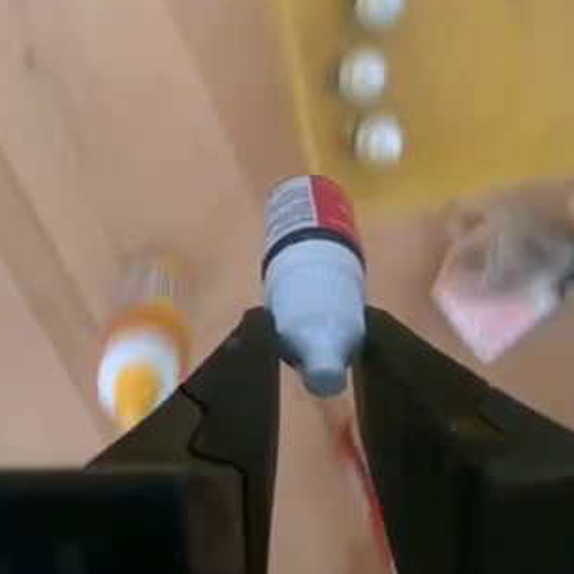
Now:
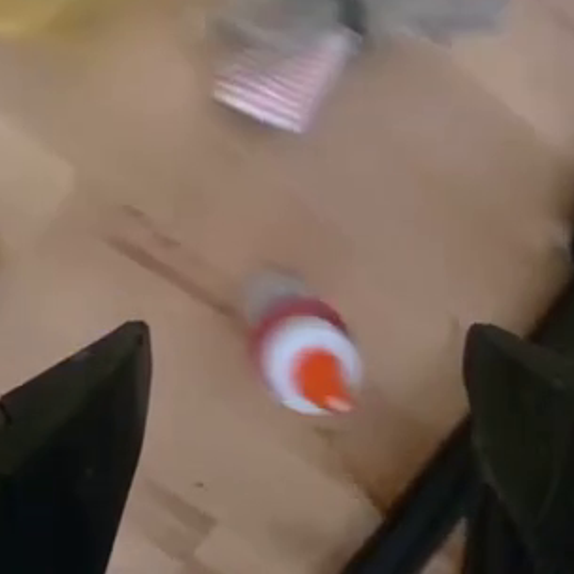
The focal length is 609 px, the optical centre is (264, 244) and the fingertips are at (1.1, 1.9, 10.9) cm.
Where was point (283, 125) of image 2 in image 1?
[475, 351]
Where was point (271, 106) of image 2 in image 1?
[473, 331]
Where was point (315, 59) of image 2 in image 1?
[523, 309]
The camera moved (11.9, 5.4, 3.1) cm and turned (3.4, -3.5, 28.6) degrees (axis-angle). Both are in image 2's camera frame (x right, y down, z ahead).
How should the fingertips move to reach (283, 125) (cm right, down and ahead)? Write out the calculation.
Match in image 1: (475, 351)
Lens distortion: small
With the camera's turn undone = (475, 351) rotated by (-3.4, 3.5, -28.6) degrees = (553, 263)
Shift in x = 553 - 283 = 270 px
Pixels from centre = 553 - 264 = 289 px
Depth = (focal length · move right - pixels from centre · move ahead) / shift = (609 · 11.9 - 289 · 3.1) / 270 = (7247.1 - 895.9) / 270 = 6351.2 / 270 = 23.5 cm
Right of the camera = (x - centre x) · depth / focal length = (283 - 264) · 23.5 / 609 = 0.7 cm
Down from the camera = (y - centre y) · depth / focal length = (125 - 244) · 23.5 / 609 = -4.6 cm
Offset = (right, down, depth) - fingertips = (0.7, -4.6, 23.5) - (1.1, 1.9, 10.9) = (-0.4, -6.5, 12.6) cm
Between the fingers? no
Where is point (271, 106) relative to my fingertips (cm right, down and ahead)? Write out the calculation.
Match in image 1: (473, 331)
Lens distortion: small
With the camera's turn undone = (473, 331) rotated by (-3.4, 3.5, -28.6) degrees = (541, 246)
Shift in x = 541 - 271 = 270 px
Pixels from centre = 541 - 264 = 277 px
Depth = (focal length · move right - pixels from centre · move ahead) / shift = (609 · 11.9 - 277 · 3.1) / 270 = (7247.1 - 858.7) / 270 = 6388.4 / 270 = 23.7 cm
Right of the camera = (x - centre x) · depth / focal length = (271 - 264) · 23.7 / 609 = 0.3 cm
Down from the camera = (y - centre y) · depth / focal length = (106 - 244) · 23.7 / 609 = -5.4 cm
Offset = (right, down, depth) - fingertips = (0.3, -5.4, 23.7) - (1.1, 1.9, 10.9) = (-0.8, -7.3, 12.8) cm
Between the fingers? no
